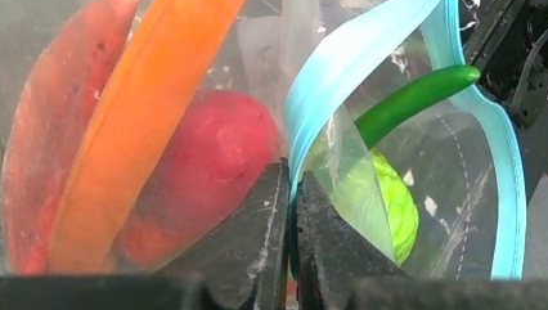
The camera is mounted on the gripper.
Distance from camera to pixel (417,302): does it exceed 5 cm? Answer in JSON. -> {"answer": false}
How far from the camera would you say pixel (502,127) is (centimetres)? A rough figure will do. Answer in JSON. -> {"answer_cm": 20}
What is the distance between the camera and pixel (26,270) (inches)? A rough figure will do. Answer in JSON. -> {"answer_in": 12}
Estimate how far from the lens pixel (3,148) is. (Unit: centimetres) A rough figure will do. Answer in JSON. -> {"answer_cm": 33}
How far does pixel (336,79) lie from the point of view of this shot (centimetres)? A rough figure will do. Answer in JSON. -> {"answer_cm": 13}
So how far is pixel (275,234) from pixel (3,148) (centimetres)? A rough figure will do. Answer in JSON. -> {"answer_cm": 27}
